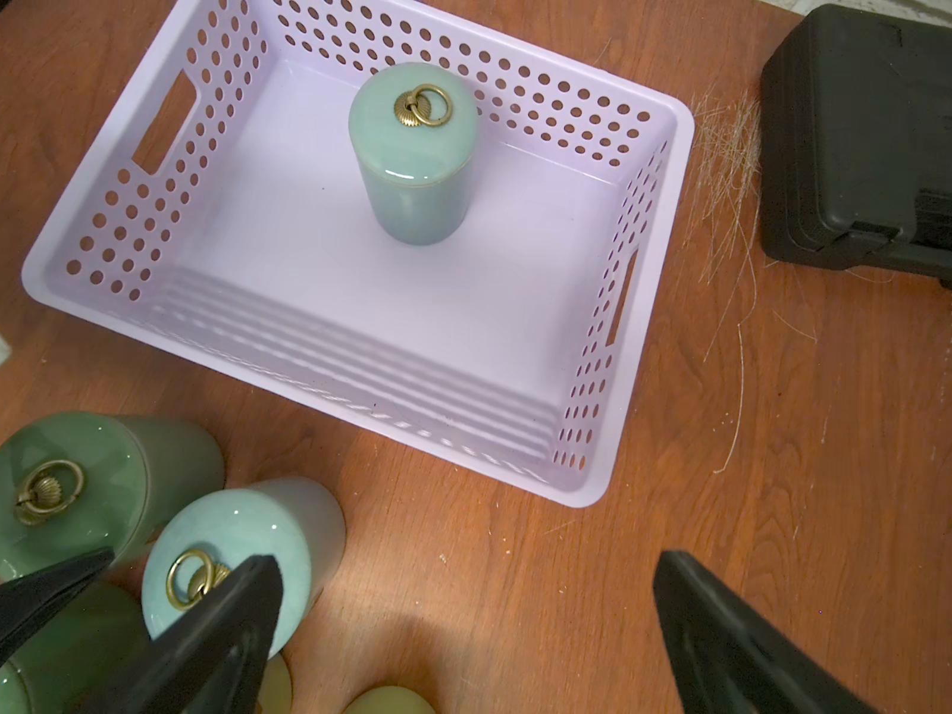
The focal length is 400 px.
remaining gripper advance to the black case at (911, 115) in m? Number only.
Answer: 0.283
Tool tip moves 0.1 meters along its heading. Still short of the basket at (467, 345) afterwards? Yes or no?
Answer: yes
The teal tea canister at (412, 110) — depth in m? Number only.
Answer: 0.232
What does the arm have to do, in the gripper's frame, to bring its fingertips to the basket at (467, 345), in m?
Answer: left: 0.005, then down: 0.045, then forward: 0.213
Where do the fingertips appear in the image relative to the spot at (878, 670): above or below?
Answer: above
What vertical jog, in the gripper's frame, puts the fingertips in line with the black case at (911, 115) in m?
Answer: up: 0.102
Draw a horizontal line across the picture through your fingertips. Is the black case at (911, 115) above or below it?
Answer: above
